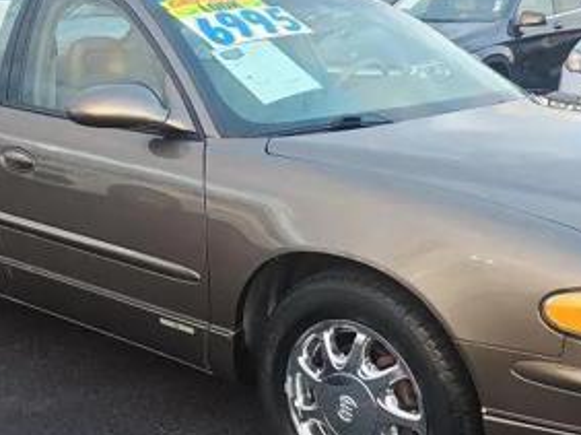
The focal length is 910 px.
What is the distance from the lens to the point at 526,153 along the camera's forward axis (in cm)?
264

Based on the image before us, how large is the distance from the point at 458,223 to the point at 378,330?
368 mm

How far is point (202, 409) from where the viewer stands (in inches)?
133

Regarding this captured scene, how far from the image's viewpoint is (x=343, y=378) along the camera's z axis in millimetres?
2561

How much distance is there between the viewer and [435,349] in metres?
2.29

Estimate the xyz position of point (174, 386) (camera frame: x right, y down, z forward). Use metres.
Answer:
(-0.45, 0.65, 3.56)

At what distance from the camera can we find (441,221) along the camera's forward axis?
2.29 meters

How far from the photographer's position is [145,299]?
10.0 ft

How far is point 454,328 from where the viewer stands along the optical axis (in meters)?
2.23

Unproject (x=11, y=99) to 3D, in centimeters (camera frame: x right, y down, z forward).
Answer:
(-104, -44, 350)

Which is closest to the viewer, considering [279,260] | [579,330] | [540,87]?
[579,330]

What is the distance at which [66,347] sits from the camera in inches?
157

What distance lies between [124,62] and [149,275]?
739mm

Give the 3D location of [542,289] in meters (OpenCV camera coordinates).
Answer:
(0.59, 0.17, 2.11)

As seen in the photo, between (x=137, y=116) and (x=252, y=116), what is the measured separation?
13.8 inches

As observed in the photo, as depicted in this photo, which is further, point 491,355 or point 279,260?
point 279,260

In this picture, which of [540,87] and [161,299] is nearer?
[161,299]

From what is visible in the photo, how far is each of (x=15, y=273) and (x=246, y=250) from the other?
4.15ft

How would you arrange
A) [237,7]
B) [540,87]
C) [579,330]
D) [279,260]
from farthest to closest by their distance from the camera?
1. [540,87]
2. [237,7]
3. [279,260]
4. [579,330]

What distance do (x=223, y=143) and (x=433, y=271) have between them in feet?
2.79

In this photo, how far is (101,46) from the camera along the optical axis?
129 inches

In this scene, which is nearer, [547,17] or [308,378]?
[308,378]

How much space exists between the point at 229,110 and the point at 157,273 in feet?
1.89
